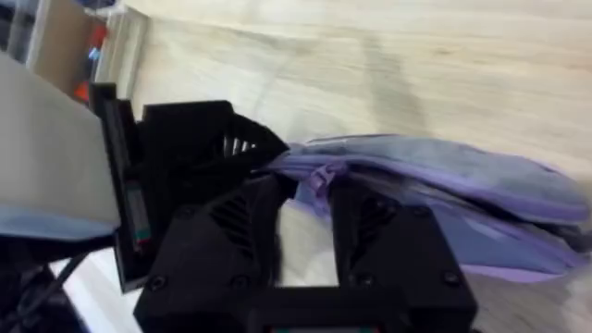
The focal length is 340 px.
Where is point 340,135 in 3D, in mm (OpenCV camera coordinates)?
(39, -25, 327)

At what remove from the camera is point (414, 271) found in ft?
0.38

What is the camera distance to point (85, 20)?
584 millimetres

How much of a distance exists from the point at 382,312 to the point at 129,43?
0.61 meters

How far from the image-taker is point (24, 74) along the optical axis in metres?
0.12

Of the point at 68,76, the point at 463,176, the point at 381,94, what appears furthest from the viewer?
the point at 68,76

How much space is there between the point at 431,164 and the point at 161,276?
154mm

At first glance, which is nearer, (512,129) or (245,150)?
(245,150)

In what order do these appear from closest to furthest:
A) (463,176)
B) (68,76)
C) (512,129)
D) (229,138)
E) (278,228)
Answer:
(463,176) → (229,138) → (512,129) → (278,228) → (68,76)

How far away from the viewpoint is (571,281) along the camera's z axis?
0.22 meters

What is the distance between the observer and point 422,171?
197 millimetres

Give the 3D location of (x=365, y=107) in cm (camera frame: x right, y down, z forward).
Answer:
(6.2, -5.1, 31.8)

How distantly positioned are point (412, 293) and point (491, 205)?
117mm

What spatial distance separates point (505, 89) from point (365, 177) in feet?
0.46

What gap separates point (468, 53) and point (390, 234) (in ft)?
0.68

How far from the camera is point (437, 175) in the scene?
0.20 meters

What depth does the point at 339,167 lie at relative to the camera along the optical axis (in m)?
0.21

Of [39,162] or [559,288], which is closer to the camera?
[39,162]

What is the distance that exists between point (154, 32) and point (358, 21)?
1.229ft

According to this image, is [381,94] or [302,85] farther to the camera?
[302,85]

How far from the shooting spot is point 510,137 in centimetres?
24.8

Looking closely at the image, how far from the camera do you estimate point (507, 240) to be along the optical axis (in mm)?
202

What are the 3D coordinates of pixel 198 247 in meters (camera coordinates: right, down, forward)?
(-0.038, 0.032, 0.126)
